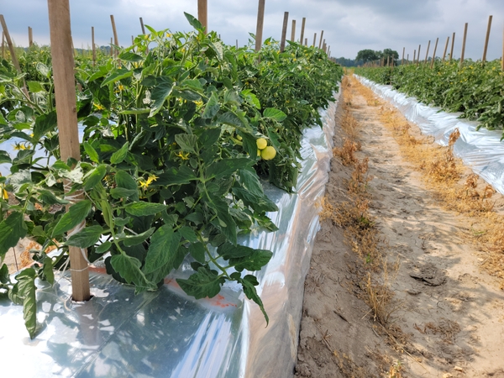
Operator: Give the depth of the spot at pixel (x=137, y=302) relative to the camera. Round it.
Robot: 0.93 m.
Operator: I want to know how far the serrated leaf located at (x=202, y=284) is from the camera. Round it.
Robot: The serrated leaf located at (x=202, y=284) sits about 0.92 m away.
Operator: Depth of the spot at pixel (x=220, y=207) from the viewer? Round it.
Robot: Around 0.87 m.
